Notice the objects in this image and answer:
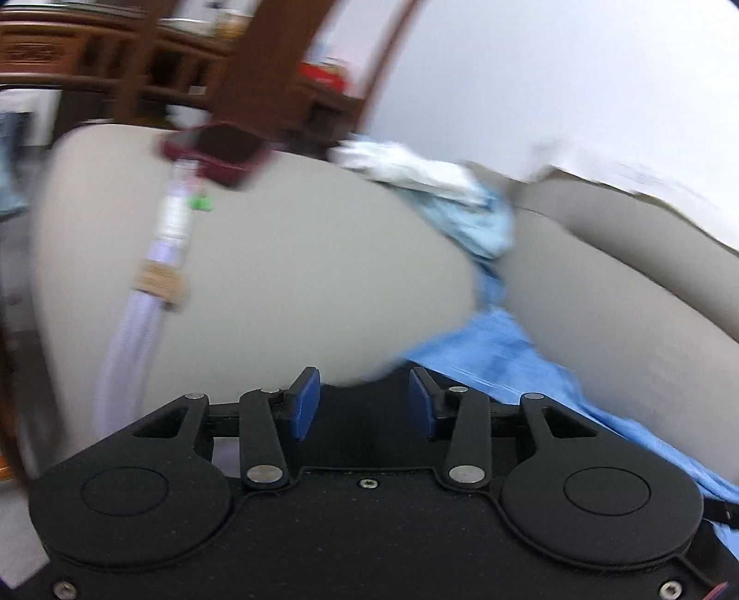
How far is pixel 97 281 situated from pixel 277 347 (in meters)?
0.121

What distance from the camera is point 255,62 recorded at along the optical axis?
16.13 inches

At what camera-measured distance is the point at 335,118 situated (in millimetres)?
1126

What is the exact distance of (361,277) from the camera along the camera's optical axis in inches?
12.20

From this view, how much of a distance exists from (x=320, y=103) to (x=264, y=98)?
26.84 inches

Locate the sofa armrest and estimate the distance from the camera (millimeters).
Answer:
(287, 276), 238 millimeters

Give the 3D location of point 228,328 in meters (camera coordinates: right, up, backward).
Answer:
(-0.082, -0.022, -0.187)

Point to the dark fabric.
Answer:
[364,415]

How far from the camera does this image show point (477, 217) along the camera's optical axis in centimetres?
57.3

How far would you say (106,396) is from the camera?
120 mm

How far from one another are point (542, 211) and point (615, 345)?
0.277 m

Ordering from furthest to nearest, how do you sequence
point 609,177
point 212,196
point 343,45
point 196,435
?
point 343,45, point 609,177, point 212,196, point 196,435

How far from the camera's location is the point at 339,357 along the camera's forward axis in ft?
0.869

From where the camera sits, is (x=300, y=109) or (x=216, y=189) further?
(x=300, y=109)

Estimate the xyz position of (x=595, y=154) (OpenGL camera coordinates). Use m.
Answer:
(0.438, 0.263, -0.521)

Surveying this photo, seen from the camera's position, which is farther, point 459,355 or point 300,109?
point 300,109

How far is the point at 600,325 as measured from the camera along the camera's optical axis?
44.9cm

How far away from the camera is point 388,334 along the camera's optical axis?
320mm

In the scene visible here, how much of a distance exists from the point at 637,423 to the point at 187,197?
0.614 m
